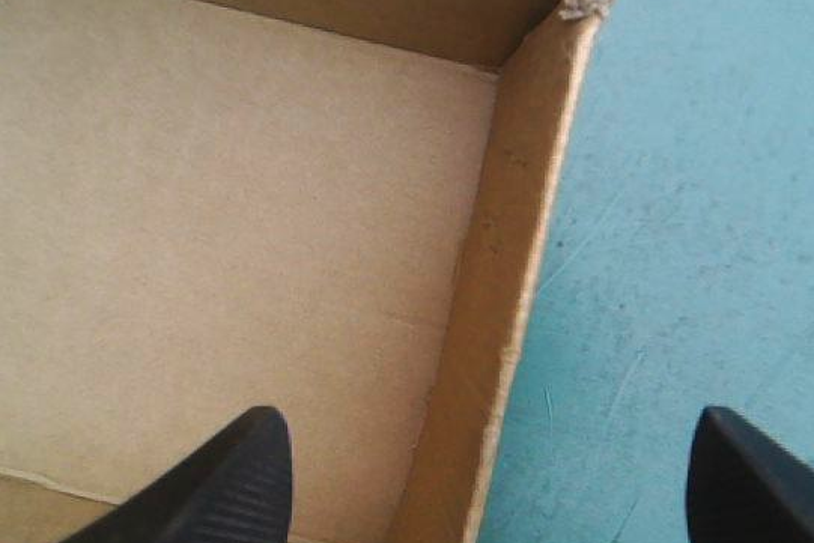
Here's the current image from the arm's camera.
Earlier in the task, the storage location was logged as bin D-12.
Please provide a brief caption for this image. Gripper above an empty cardboard box
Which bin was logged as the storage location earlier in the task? Bin D-12
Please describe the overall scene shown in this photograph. An open, empty cardboard box rests on a worn blue-green surface marked with scratches and dark specks. Two dark gripper fingertips extend into the view from the bottom, one over the box's interior and the other over the surface to its right.
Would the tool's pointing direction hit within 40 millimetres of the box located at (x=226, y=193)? no
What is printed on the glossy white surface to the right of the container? The surface on the right is not glossy white; it is a scuffed blue-green with no visible print.
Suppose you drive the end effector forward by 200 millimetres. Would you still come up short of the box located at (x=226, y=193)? no
